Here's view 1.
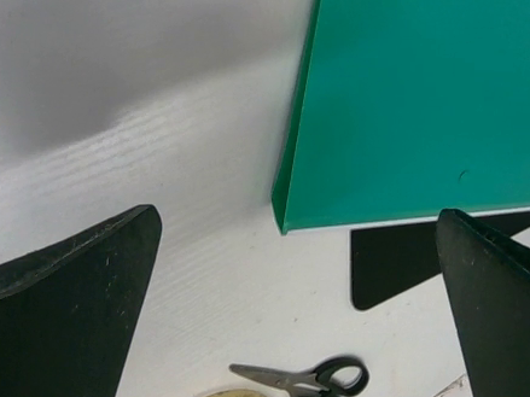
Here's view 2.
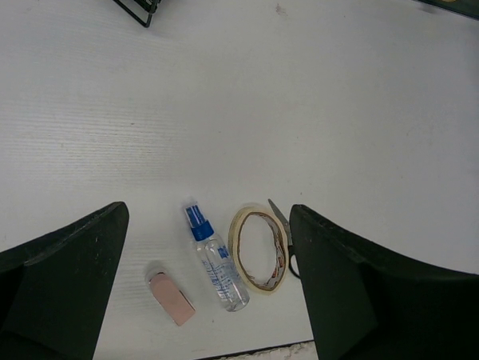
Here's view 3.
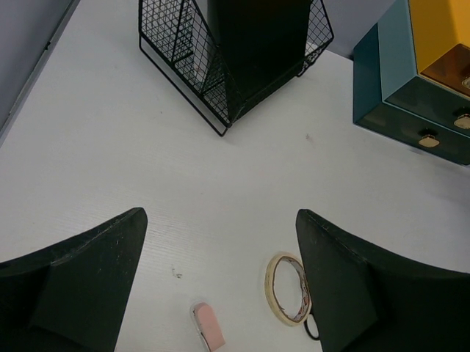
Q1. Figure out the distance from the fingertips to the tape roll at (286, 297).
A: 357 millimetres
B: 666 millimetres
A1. A: 357 millimetres

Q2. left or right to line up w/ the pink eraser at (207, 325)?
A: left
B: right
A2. A: left

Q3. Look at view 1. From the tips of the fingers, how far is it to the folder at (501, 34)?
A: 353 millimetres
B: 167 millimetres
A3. B: 167 millimetres

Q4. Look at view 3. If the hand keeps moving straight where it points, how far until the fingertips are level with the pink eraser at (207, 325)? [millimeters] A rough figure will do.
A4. 8 millimetres

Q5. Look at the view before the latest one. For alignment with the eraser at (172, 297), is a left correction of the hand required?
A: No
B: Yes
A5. B: Yes

